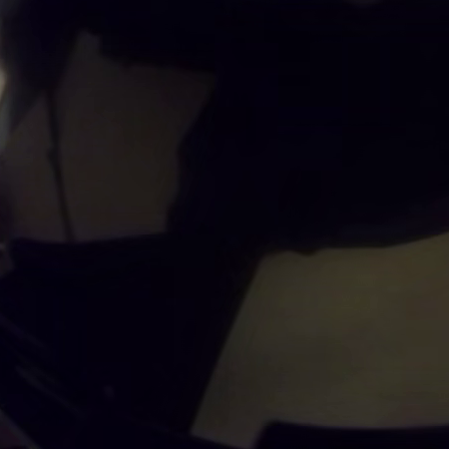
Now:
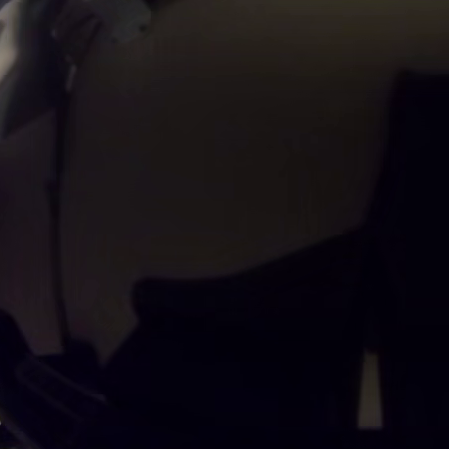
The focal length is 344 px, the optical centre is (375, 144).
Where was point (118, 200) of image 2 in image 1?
[105, 141]
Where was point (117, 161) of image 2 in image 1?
[100, 110]
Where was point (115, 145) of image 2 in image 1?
[96, 98]
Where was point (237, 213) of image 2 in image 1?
[194, 115]
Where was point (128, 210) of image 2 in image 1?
[113, 146]
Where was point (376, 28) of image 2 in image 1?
out of view
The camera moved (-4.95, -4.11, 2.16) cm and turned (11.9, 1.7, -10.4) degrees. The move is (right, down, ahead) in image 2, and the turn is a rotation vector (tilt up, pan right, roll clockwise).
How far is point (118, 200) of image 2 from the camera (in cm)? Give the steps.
Match in image 1: (105, 141)
Lens distortion: too large to triangulate
Depth by eye: about 20.4 cm
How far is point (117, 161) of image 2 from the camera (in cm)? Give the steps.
Match in image 1: (100, 110)
Lens distortion: too large to triangulate
Depth by eye: about 21.5 cm
